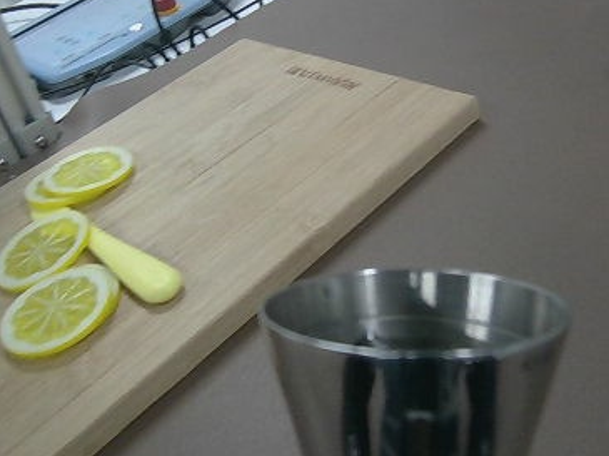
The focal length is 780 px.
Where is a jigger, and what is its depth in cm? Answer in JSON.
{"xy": [417, 373], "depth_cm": 9.9}
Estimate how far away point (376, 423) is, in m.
0.10
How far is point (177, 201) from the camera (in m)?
0.47
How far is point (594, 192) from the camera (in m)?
0.42
